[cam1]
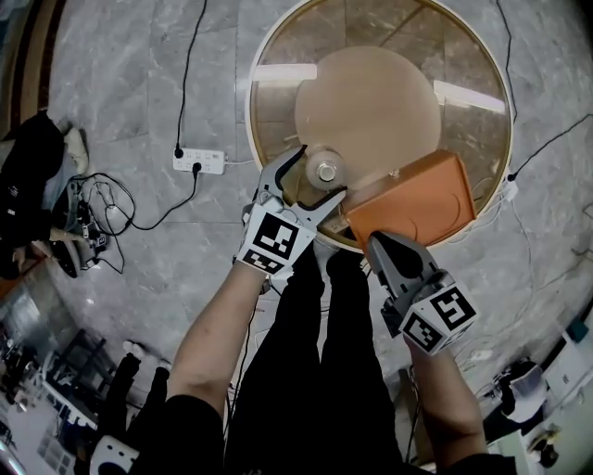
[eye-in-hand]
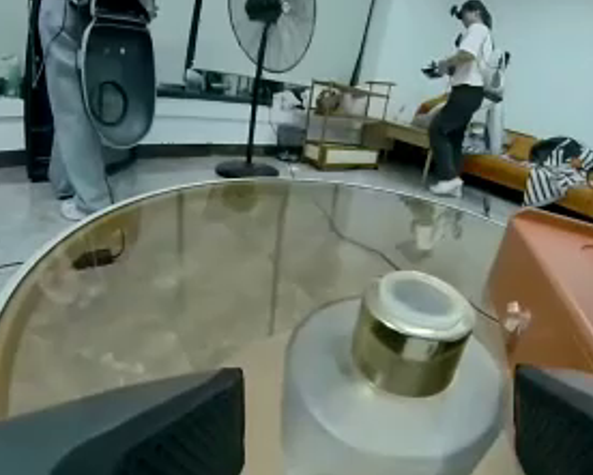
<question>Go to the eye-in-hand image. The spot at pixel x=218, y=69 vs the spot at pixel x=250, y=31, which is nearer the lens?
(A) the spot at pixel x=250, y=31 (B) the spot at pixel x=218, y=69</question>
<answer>(A)</answer>
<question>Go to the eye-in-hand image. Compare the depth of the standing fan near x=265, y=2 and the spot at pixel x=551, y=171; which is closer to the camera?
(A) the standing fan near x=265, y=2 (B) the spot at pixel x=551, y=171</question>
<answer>(A)</answer>
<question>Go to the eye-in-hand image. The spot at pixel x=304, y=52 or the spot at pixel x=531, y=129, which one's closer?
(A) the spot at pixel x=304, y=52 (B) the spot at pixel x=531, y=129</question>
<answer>(A)</answer>
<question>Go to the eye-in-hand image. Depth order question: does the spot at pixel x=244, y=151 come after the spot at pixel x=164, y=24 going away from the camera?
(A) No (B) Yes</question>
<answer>(B)</answer>
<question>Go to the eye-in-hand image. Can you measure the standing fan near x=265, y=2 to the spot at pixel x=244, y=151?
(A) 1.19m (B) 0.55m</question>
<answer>(A)</answer>
